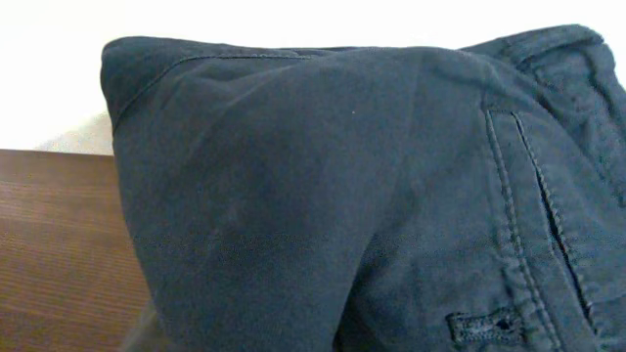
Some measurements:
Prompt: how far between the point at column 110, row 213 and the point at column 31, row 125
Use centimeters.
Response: roughly 15.7 centimeters

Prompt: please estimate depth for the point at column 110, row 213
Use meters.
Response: About 0.282 meters.

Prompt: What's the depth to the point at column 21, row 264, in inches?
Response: Roughly 10.1 inches from the viewpoint.

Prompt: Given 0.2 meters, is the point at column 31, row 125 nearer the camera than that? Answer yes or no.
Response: no

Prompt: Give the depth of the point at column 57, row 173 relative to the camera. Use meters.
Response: It's roughly 0.317 meters from the lens.

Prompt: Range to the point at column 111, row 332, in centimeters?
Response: About 21.9 centimeters from the camera.

